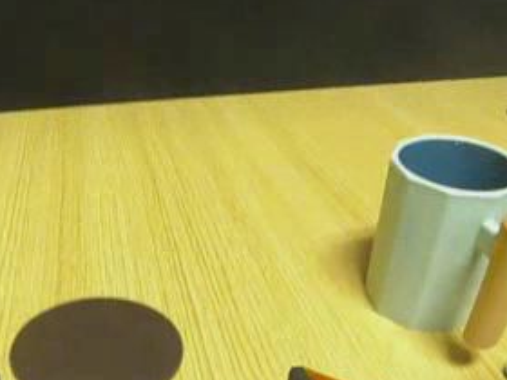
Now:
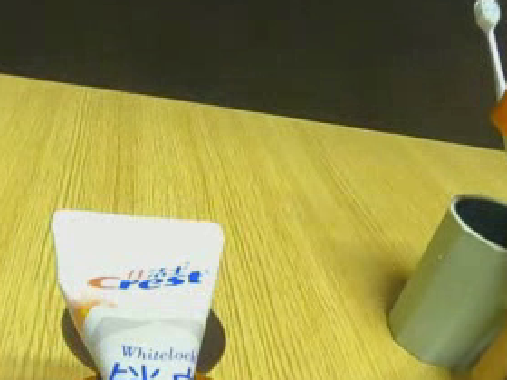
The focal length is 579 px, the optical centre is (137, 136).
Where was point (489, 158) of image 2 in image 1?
[462, 89]
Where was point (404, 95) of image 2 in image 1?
[352, 47]
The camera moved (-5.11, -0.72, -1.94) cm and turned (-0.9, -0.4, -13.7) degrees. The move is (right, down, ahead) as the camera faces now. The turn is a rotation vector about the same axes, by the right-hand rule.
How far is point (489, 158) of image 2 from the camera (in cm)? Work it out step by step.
Match in image 1: (462, 89)
Lens distortion: too large to triangulate
Depth by eye ≈ 71.7 cm
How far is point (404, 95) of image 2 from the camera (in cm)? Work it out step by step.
Match in image 1: (352, 47)
Lens distortion: too large to triangulate
Depth by eye ≈ 68.8 cm
